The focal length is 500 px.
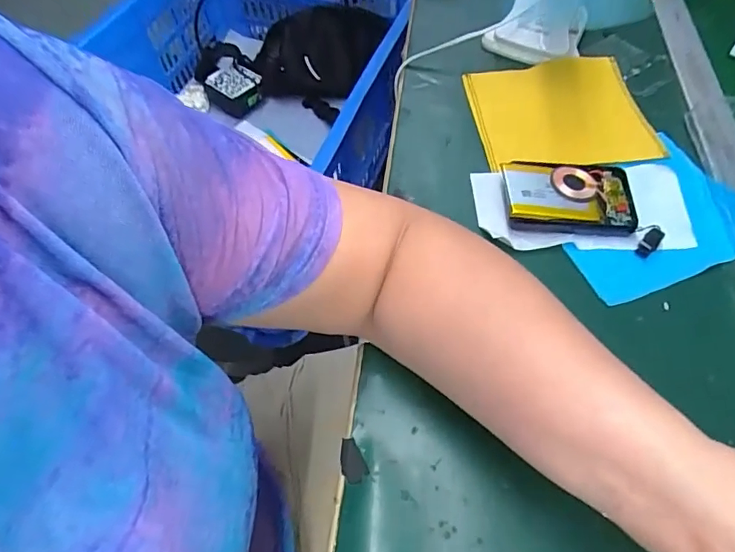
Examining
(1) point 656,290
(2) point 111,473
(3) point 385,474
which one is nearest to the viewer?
(2) point 111,473

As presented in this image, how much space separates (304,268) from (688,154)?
1.355ft

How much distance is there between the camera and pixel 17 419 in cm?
16.8

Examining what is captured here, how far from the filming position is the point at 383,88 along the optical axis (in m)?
0.68

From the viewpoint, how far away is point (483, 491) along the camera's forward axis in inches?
11.84

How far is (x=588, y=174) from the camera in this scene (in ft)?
1.39

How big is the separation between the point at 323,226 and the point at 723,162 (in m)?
0.40

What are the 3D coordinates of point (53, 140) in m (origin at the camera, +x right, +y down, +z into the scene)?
(-0.102, -0.044, 0.171)

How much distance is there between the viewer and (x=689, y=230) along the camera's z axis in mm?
394

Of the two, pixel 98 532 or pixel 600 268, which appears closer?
pixel 98 532

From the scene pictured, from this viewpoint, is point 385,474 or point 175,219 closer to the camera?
point 175,219

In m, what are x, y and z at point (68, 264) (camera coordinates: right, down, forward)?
(-0.101, -0.004, 0.178)

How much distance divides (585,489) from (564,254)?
0.22 m

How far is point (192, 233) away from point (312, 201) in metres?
0.07

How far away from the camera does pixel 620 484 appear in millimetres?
206

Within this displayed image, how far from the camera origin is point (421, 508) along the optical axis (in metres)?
0.30

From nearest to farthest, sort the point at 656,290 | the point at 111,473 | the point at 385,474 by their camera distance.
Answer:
the point at 111,473, the point at 385,474, the point at 656,290

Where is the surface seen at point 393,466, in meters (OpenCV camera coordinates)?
(0.017, 0.121, 0.315)

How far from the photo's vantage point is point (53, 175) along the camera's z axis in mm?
172

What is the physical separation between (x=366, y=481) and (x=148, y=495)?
0.14 metres

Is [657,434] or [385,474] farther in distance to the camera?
[385,474]

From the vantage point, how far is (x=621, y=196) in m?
0.42

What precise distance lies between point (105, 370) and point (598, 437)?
200 millimetres
